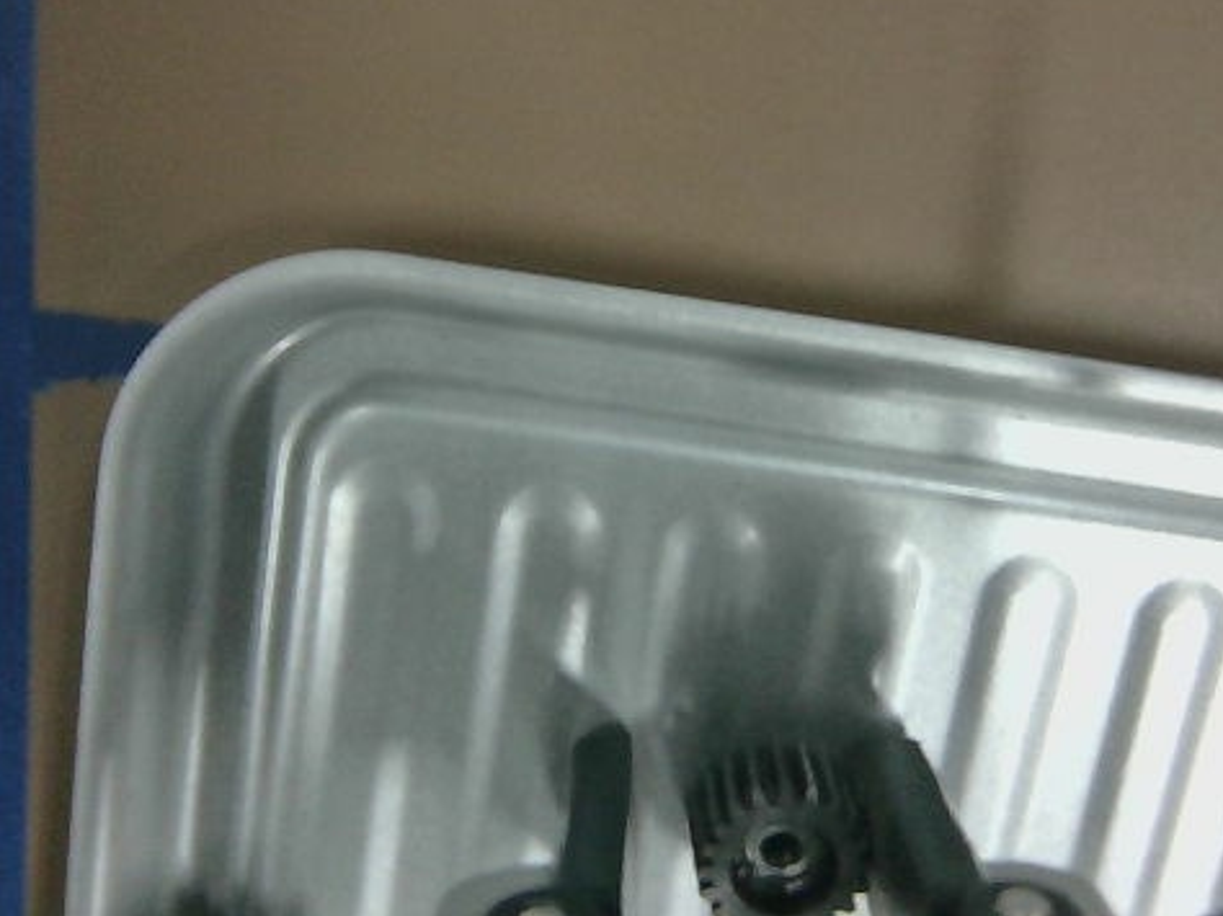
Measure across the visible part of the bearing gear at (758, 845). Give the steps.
Actual size ≈ 2.0 cm
Edges: (694, 855), (863, 831)
Size in the image = √((863 - 694)² + (855 - 831)²) = 171 px
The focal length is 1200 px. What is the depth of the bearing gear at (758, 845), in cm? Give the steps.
Depth = focal length × actual size / size in the image = 1200 × 2.0 / 171 = 14.0 cm
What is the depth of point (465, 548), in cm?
14.7
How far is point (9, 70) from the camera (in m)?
0.137
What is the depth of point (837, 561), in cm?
14.9
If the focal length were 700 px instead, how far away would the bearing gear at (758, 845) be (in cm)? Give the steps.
Depth = focal length × actual size / size in the image = 700 × 2.0 / 171 = 8.2 cm
